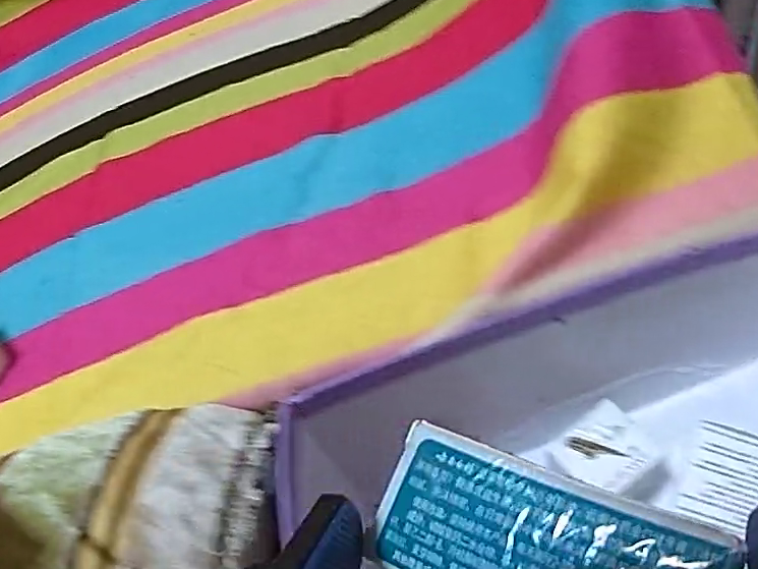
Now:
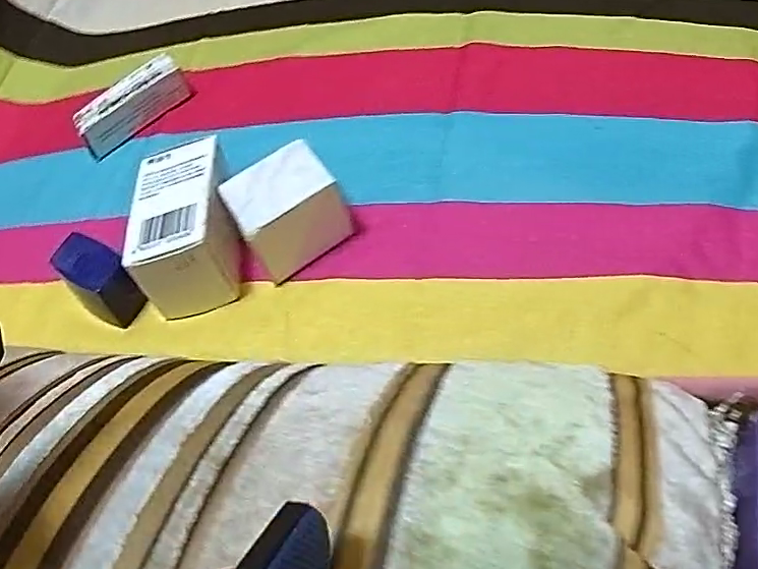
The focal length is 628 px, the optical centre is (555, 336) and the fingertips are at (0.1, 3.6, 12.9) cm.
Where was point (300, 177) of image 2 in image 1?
out of view
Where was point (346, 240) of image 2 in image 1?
[5, 369]
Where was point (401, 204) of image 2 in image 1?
[41, 325]
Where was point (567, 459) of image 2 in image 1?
[63, 486]
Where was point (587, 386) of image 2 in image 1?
[114, 427]
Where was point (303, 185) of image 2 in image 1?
out of view
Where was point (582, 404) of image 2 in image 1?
[94, 443]
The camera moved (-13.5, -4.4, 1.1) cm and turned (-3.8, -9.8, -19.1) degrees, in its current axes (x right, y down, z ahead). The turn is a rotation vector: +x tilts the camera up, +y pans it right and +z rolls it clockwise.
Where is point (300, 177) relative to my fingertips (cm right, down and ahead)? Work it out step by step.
Same point in image 1: out of view, so can't triangulate
Depth: about 23.3 cm
Right of the camera: about -10.3 cm
Down from the camera: about -6.4 cm
From the fingertips = (right, down, depth) - fingertips = (-10.3, -6.4, 23.3) - (0.1, 3.6, 12.9) = (-10.4, -10.0, 10.4) cm
Would closing now pinch that exact spot? no
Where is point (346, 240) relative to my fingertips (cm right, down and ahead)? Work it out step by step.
Same point in image 1: (5, 369)
Lens distortion: too large to triangulate
Depth: about 25.9 cm
Right of the camera: about -9.0 cm
Down from the camera: about -4.2 cm
From the fingertips = (right, down, depth) - fingertips = (-9.0, -4.2, 25.9) - (0.1, 3.6, 12.9) = (-9.1, -7.8, 13.0) cm
Would closing now pinch that exact spot? no
